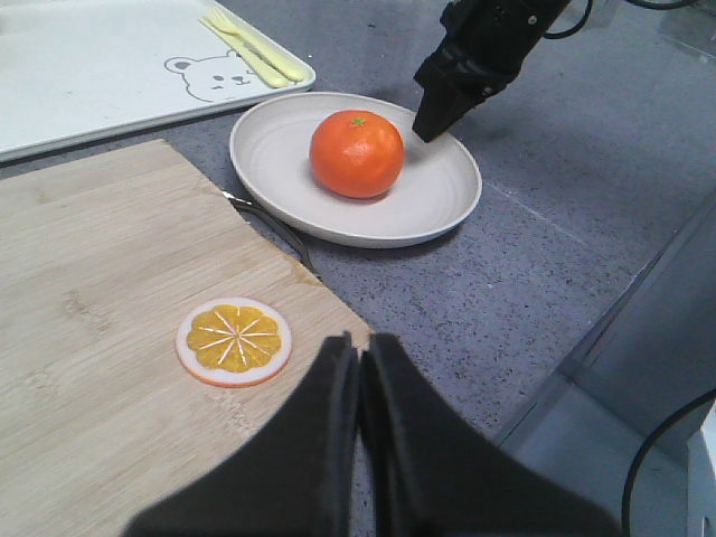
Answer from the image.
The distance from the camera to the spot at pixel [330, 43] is 661 mm.
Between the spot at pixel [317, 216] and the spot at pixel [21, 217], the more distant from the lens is the spot at pixel [317, 216].
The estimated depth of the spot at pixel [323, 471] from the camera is 68 mm.
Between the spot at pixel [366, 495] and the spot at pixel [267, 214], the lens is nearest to the spot at pixel [366, 495].
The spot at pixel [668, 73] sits 806 mm from the camera.
